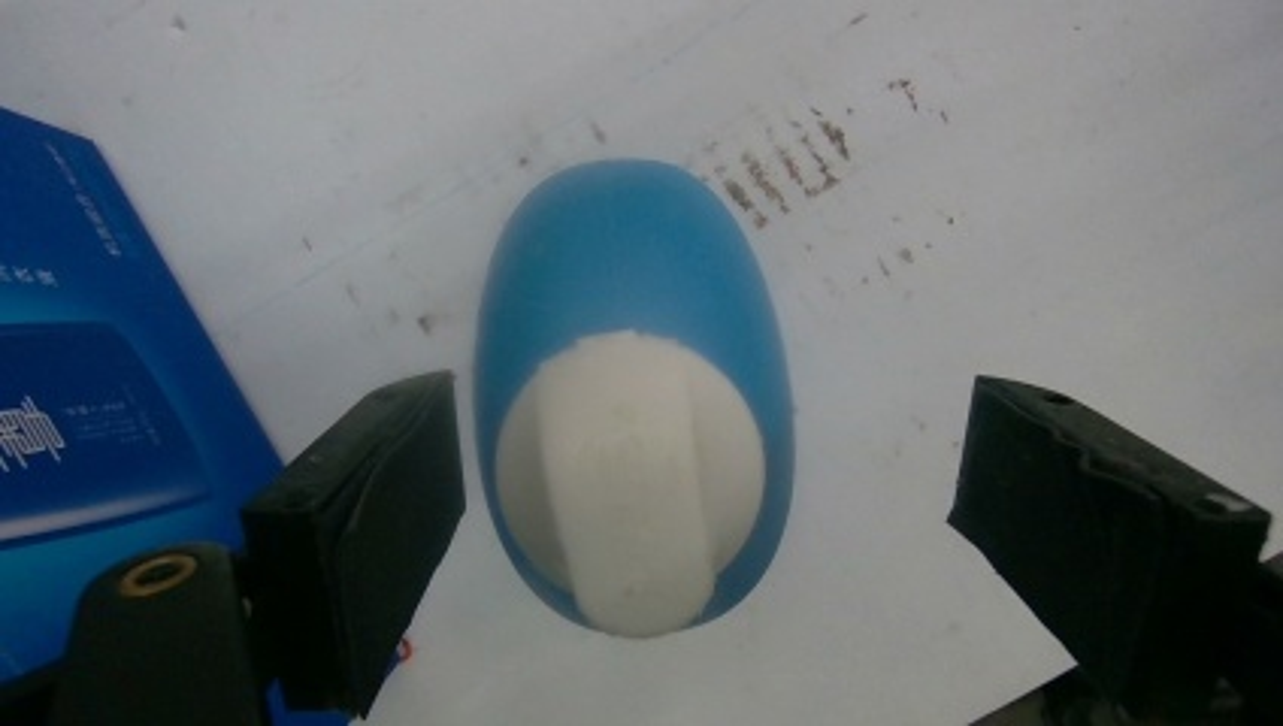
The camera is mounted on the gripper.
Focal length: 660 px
What distance is the blue bottle seen at (636, 397) from the camera at?
=> Approximately 0.074 meters.
What distance is the white sheet seen at (1063, 228) from the camera at?
=> Approximately 0.264 meters.
What distance is the carton seen at (95, 409) from the camera at?
=> Approximately 0.194 meters.
What distance is the white cap seen at (627, 473) from the camera at?
=> Approximately 0.070 meters.
